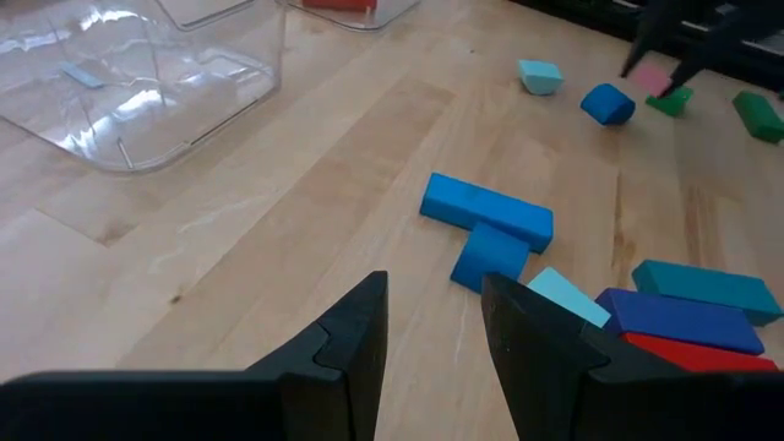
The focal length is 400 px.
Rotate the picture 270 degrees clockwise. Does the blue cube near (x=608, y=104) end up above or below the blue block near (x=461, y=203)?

above

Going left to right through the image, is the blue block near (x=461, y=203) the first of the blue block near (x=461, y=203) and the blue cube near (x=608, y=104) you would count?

yes

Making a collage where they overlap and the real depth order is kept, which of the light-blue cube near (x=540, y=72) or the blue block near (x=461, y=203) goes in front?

the blue block

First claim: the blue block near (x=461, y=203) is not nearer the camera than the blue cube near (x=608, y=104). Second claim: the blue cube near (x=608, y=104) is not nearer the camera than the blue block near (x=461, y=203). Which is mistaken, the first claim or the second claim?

the first claim

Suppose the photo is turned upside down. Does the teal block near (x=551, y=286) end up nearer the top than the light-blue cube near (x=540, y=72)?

yes

